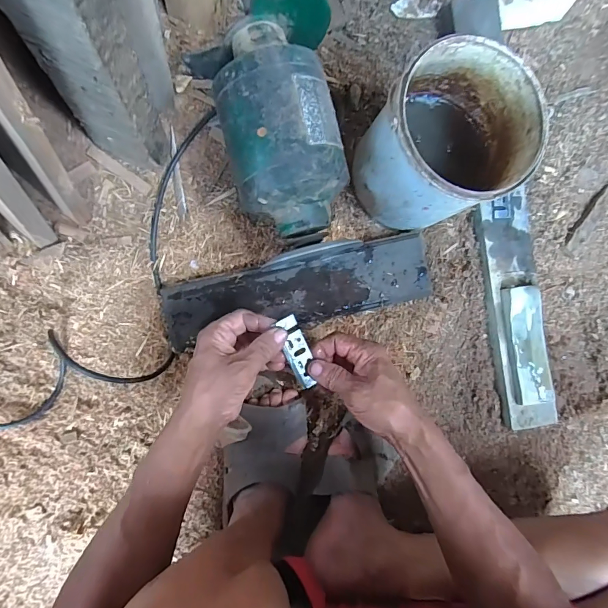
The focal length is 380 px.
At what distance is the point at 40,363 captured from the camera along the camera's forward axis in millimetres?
536

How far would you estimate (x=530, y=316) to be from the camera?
563 mm

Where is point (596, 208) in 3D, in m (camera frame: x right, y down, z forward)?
(0.486, -0.158, 0.634)

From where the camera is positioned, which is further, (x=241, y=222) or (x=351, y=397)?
(x=241, y=222)

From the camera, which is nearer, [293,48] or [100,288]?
[293,48]

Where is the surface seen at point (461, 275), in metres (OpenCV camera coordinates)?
(0.245, -0.043, 0.594)

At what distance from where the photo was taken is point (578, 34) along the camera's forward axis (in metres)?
0.66

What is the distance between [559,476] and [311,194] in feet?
1.96

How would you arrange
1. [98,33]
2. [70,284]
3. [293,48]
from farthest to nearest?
[70,284], [293,48], [98,33]

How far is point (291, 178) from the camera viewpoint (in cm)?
38.6

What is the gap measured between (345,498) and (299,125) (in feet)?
1.46

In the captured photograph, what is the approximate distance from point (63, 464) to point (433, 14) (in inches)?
34.26

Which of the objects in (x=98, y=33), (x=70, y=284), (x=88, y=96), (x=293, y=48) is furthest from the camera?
(x=70, y=284)

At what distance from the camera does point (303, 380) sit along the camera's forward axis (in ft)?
1.35

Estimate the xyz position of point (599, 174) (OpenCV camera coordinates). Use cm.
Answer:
(49.7, -21.7, 64.2)

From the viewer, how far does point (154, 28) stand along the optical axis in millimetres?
446

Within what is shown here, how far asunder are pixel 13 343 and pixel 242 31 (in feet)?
1.64

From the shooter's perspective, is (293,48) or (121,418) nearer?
(293,48)

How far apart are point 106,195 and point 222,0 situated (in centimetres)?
33.0

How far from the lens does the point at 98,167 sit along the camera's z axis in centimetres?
54.0

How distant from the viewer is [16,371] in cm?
52.7

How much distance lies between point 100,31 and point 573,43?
0.74 metres

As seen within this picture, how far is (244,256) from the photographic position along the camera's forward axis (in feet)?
1.82
